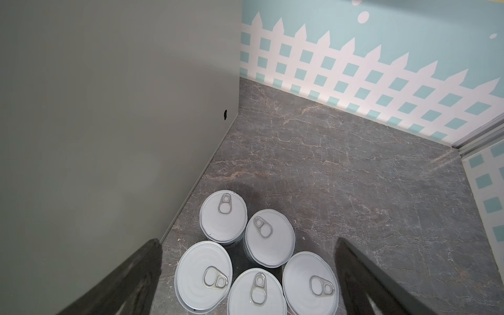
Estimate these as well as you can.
Query: Distance of the can at (x=203, y=271) from the lens? (in inches)
Result: Roughly 9.2 inches
Query: Compute the lateral displacement of the can at (x=203, y=271) from the center of the fingertips. (in inches)
Result: Left 2.2 inches
